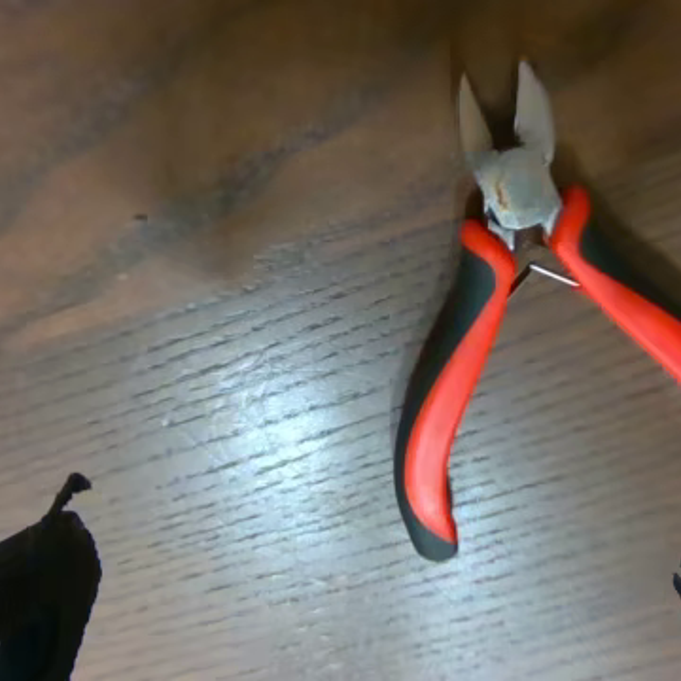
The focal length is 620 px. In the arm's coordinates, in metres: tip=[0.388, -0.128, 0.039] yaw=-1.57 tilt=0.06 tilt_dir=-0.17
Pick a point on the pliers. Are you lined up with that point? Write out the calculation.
Pliers: at (526, 205)
Going straight down, the gripper lands at: (382, 405)
Gap right in the picture ≈ 0.027 m
Gap up in the picture ≈ 0.049 m
Picture right, in the arm's axes = (cos(yaw), sin(yaw)) = (cos(-1.57), sin(-1.57)) = (0.001, -1.000)
Picture up, in the arm's axes = (-sin(yaw), cos(yaw)) = (1.000, 0.001)
Move = gap right * picture right + gap up * picture up = 0.027 * (0.001, -1.000) + 0.049 * (1.000, 0.001) = (0.049, -0.027) m
New position = tip + move = (0.388, -0.128) + (0.049, -0.027) = (0.437, -0.155) m
Length of the move = sqrt(0.049^2 + (-0.027)^2) = 0.056 m
Lined up (within 0.02 m)? 0.056 >= 0.02, so no
